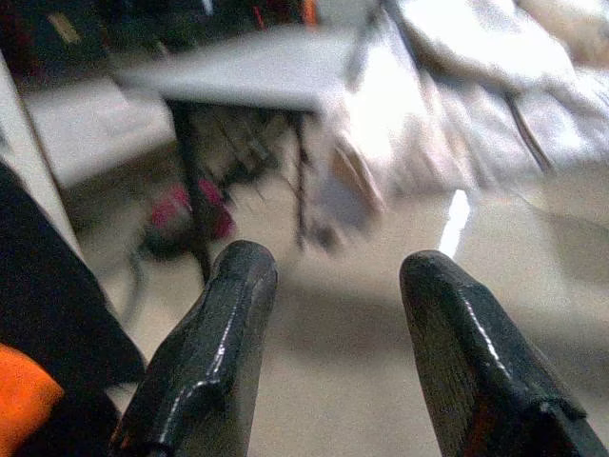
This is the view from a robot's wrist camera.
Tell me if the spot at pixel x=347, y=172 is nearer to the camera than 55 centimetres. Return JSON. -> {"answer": true}
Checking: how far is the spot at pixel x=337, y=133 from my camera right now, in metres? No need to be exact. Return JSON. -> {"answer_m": 0.37}
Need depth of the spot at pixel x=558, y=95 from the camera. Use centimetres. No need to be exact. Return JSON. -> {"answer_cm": 38}
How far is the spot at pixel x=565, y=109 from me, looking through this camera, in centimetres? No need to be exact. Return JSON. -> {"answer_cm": 38}
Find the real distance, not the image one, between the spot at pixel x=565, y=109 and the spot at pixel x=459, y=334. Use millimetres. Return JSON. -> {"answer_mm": 407}
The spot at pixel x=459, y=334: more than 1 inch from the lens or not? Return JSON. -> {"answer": true}
